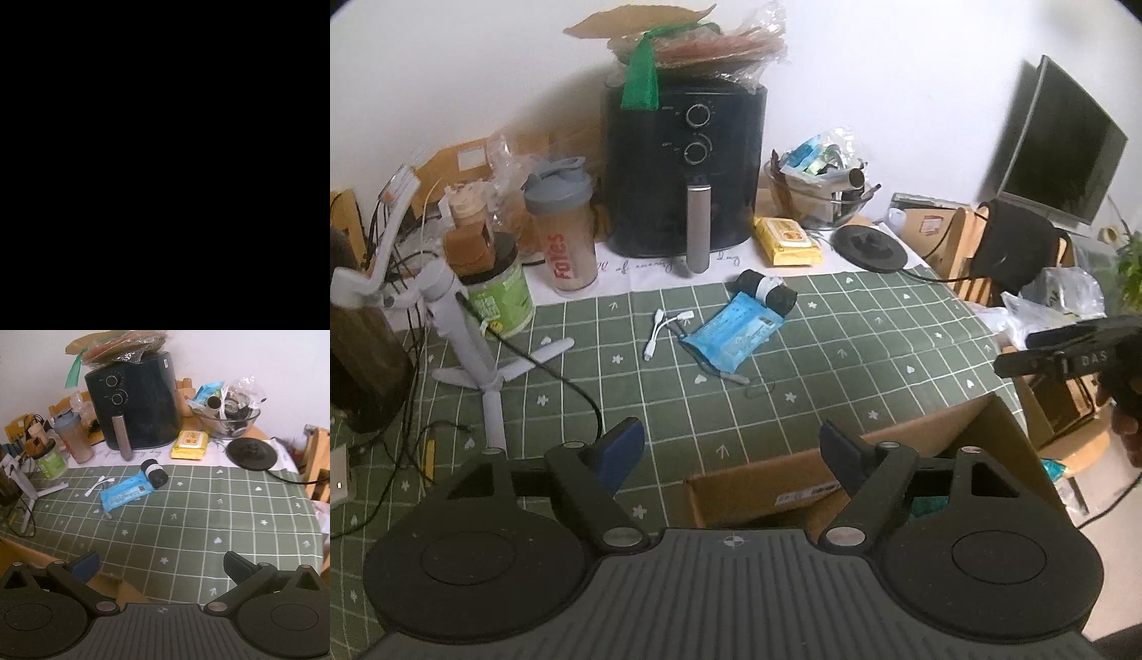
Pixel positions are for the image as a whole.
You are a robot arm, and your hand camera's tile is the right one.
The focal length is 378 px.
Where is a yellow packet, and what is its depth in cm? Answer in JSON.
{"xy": [788, 241], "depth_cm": 60.9}
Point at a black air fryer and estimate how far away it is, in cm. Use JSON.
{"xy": [686, 168], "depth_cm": 48.1}
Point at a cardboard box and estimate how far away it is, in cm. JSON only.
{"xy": [949, 428], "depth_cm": 26.7}
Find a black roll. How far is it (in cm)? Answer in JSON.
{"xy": [773, 296], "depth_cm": 52.3}
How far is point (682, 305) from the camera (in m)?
0.534
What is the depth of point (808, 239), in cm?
62.8
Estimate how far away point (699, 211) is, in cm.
48.5
